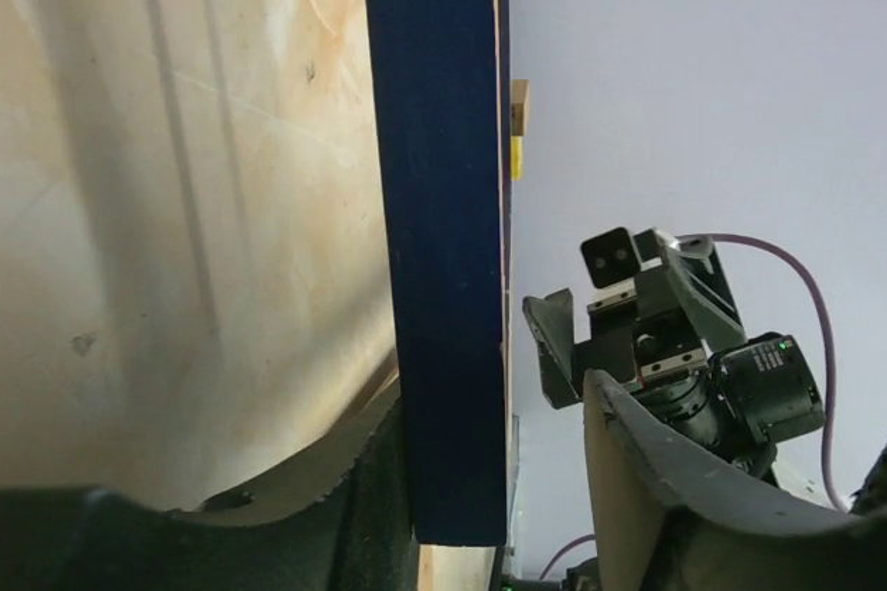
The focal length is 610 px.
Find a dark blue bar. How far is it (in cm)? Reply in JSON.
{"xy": [430, 2], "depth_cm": 8.9}
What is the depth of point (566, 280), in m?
0.814
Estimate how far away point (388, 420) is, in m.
0.108
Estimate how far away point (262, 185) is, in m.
0.139
